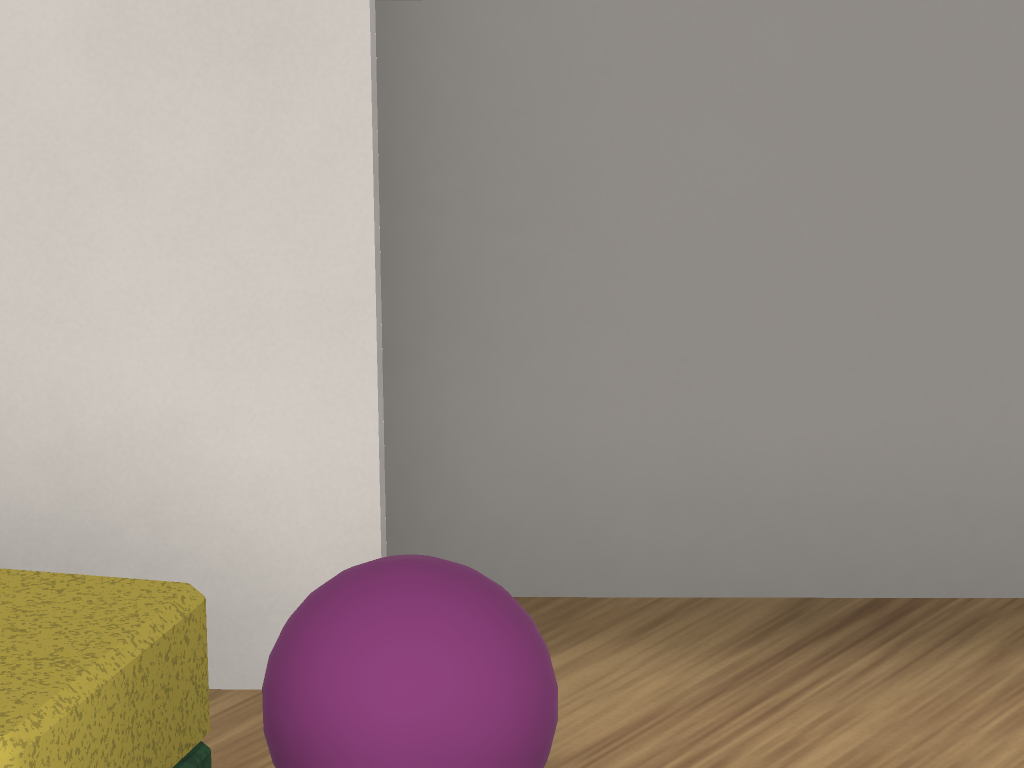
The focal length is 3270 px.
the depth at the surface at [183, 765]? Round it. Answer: 0.46 m
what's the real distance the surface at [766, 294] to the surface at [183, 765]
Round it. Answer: 0.12 m
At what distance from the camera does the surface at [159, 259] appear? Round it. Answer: 0.49 m
